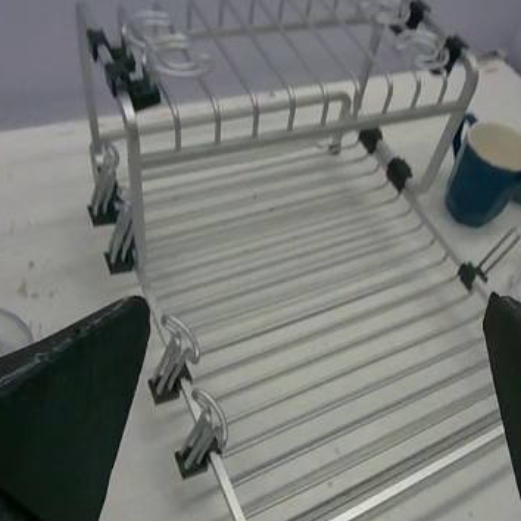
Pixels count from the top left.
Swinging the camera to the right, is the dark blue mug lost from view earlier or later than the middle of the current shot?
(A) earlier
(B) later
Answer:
(B) later
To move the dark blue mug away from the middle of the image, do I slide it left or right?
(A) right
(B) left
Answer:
(A) right
